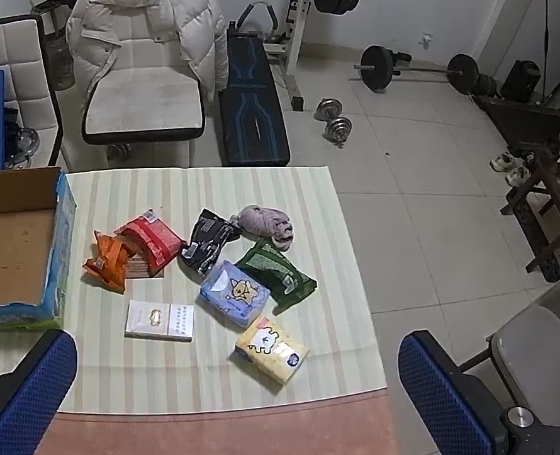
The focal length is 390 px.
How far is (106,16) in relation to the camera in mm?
1138

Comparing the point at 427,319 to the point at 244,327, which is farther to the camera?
the point at 427,319

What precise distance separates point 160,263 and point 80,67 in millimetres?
1068

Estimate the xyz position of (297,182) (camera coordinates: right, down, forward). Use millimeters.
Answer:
(40, -100, 865)

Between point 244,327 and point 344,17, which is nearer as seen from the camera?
point 244,327

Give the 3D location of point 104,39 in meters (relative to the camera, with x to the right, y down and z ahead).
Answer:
(-0.625, -0.690, 1.197)

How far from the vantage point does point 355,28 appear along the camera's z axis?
7.576 ft

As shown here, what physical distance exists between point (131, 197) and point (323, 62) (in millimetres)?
2029

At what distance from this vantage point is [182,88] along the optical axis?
1.408m

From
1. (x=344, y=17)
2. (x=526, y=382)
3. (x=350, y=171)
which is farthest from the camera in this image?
(x=344, y=17)

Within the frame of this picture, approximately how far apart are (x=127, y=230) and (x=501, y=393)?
1.609 meters

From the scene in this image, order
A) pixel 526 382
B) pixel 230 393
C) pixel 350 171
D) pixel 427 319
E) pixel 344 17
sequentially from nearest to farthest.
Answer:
pixel 230 393 → pixel 526 382 → pixel 427 319 → pixel 350 171 → pixel 344 17

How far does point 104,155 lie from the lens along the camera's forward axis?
158.7 cm

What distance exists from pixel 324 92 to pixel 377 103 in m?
0.349

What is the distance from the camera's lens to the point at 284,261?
71.5 cm

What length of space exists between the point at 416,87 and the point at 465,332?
1734 mm

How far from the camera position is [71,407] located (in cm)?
51.9

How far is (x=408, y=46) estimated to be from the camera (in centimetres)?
249.5

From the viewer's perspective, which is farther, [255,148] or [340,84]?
[340,84]

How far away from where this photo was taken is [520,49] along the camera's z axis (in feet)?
8.396

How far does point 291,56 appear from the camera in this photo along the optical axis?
2.095 metres

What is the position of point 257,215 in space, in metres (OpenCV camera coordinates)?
(-0.043, -0.023, 0.746)

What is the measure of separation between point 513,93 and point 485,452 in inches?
138.67
